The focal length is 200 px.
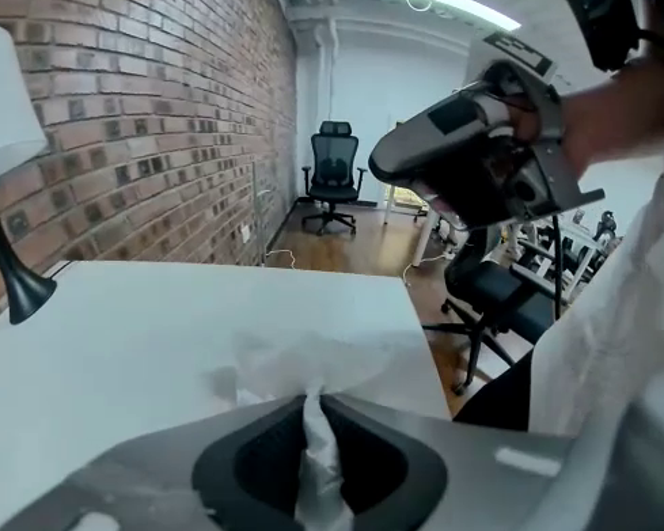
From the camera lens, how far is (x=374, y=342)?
151mm

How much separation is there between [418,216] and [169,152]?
3.163 m

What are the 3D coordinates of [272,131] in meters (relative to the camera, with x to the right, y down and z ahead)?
(-0.467, -1.145, 1.553)

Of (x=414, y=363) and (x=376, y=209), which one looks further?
(x=376, y=209)

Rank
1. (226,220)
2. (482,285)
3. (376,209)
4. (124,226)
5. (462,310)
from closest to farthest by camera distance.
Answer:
(124,226) < (482,285) < (226,220) < (462,310) < (376,209)

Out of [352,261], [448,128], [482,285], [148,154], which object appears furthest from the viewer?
[352,261]

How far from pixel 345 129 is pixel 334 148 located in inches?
8.85

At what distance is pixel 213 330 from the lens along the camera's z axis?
0.448ft

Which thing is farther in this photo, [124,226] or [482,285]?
[482,285]

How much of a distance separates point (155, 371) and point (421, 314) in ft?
4.712

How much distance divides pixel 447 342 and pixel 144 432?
4.507ft

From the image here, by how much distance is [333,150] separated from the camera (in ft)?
6.824

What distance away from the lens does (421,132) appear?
4.86 inches

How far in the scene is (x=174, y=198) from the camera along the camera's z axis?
1.859 ft

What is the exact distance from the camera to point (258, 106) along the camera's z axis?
3.948ft

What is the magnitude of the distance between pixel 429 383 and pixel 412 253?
6.822 ft

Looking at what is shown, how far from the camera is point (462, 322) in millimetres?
1259

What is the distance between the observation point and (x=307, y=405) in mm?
90

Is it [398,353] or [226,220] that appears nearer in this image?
[398,353]

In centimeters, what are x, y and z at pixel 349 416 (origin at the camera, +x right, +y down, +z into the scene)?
(0.9, 6.5, 7.6)

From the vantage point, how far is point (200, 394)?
94 mm

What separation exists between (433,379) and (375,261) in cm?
174.3

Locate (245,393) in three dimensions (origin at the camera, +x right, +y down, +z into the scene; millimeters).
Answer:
(-54, 81, 107)
